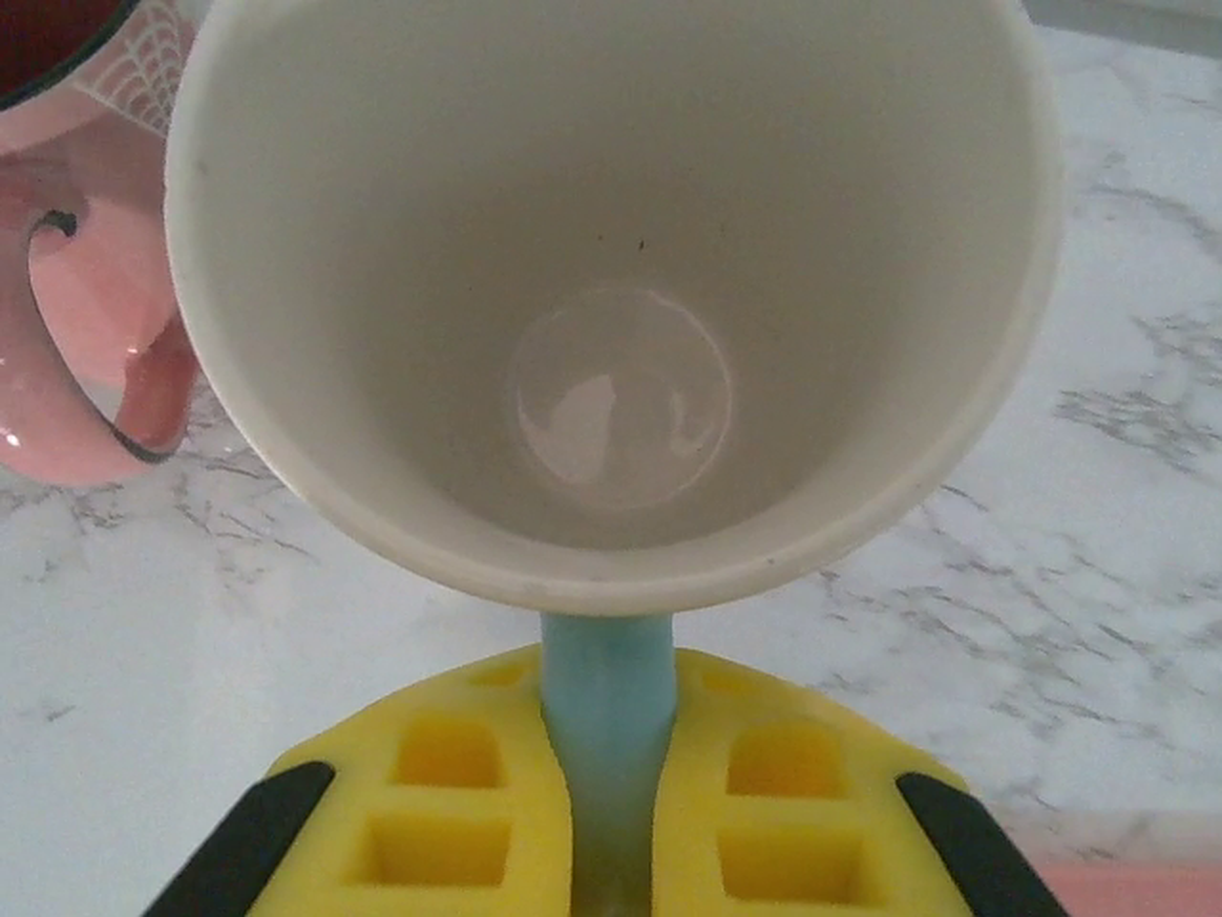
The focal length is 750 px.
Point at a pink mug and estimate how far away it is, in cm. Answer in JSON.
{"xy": [90, 67], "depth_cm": 11.1}
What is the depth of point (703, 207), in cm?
11.3
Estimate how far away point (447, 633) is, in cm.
21.4
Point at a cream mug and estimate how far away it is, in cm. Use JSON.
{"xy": [613, 306], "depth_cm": 13.3}
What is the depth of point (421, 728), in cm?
7.0
